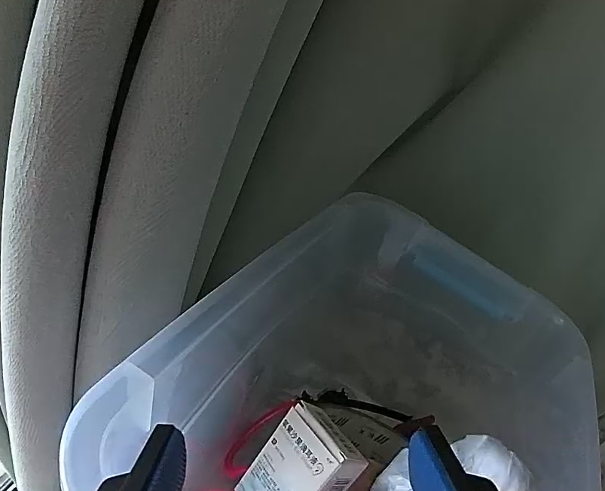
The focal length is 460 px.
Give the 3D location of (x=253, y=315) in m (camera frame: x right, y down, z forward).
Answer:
(-0.024, 0.035, 0.229)

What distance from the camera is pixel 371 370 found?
0.425 metres

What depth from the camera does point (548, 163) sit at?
1.146 feet

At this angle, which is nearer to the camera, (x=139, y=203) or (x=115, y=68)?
(x=115, y=68)

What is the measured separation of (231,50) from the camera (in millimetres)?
151

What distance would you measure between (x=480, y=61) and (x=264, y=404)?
0.327 metres

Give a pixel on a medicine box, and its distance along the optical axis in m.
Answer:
(300, 472), 0.220 m

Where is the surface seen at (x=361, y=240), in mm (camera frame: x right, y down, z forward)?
(42, -4, 333)

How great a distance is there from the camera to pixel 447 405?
42.3cm

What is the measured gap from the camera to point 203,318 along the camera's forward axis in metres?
0.185

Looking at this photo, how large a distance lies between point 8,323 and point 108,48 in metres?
0.117

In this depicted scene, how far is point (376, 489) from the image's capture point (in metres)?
0.186

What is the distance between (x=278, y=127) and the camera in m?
0.370

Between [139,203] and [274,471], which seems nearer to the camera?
[139,203]

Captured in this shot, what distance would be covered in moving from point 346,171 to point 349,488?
26.8cm

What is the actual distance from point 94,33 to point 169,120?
43 millimetres

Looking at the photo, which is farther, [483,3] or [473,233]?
[473,233]

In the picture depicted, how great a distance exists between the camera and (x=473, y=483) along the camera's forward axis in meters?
0.085
